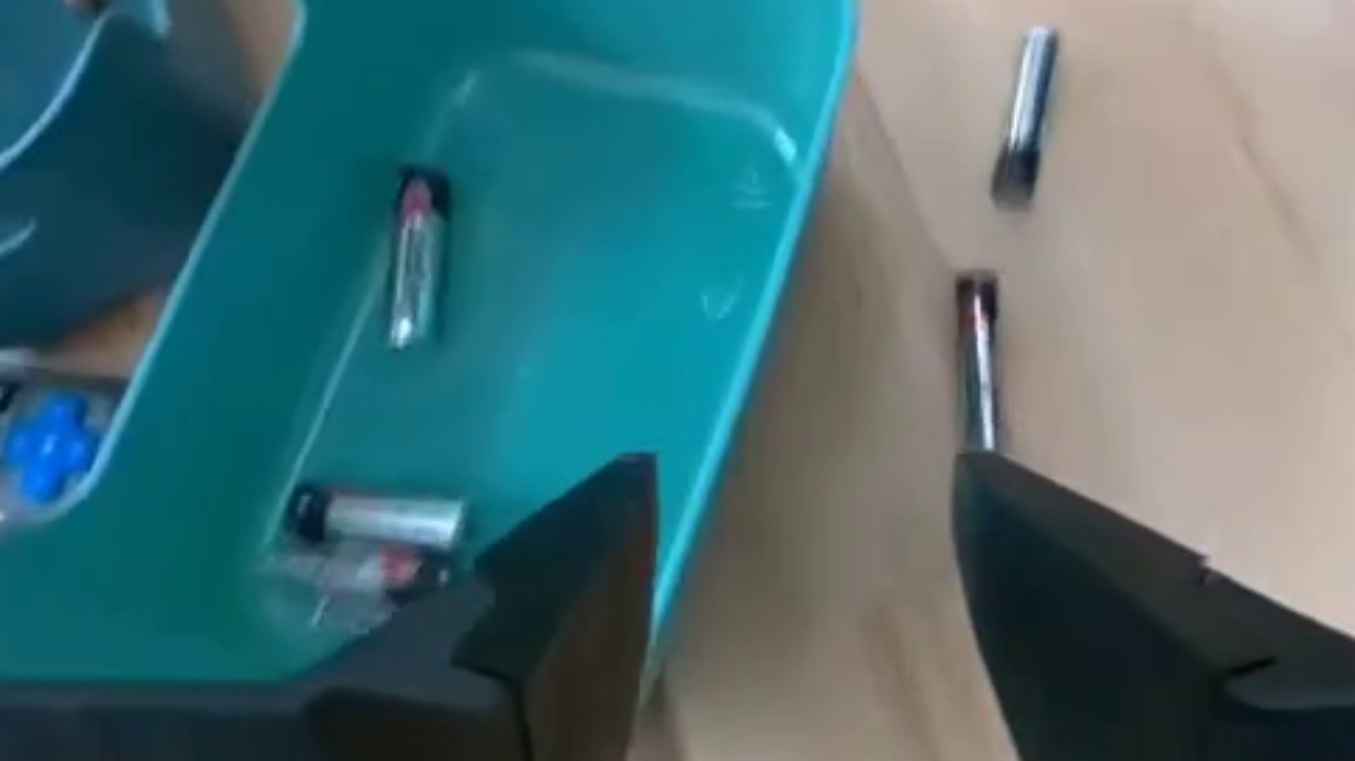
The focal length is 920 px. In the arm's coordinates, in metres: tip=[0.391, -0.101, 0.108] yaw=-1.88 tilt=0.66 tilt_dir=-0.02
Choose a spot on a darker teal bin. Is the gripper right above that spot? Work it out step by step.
Darker teal bin: pixel (94, 128)
Where the gripper would land: (886, 550)
Error right in the picture ≈ -0.167 m
Error up in the picture ≈ 0.090 m
Picture right, in the arm's axes = (cos(yaw), sin(yaw)) = (cos(-1.88), sin(-1.88)) = (-0.304, -0.953)
Picture up, in the arm's axes = (-sin(yaw), cos(yaw)) = (0.953, -0.304)
Move = error right * picture right + error up * picture up = -0.167 * (-0.304, -0.953) + 0.090 * (0.953, -0.304) = (0.137, 0.132) m
Target = tip + move = (0.391, -0.101) + (0.137, 0.132) = (0.528, 0.031) m
Distance to move = sqrt(0.137^2 + 0.132^2) = 0.190 m
Lined up (within 0.02 m)? 0.190 >= 0.02, so no
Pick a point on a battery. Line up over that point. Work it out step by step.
Battery: pixel (331, 511)
Where the gripper would land: (886, 550)
Error right in the picture ≈ -0.145 m
Error up in the picture ≈ 0.010 m
Picture right, in the arm's axes = (cos(yaw), sin(yaw)) = (cos(-1.88), sin(-1.88)) = (-0.304, -0.953)
Picture up, in the arm's axes = (-sin(yaw), cos(yaw)) = (0.953, -0.304)
Move = error right * picture right + error up * picture up = -0.145 * (-0.304, -0.953) + 0.010 * (0.953, -0.304) = (0.054, 0.135) m
Target = tip + move = (0.391, -0.101) + (0.054, 0.135) = (0.445, 0.034) m
Distance to move = sqrt(0.054^2 + 0.135^2) = 0.145 m
Lined up already (within 0.02 m)? 0.145 >= 0.02, so no
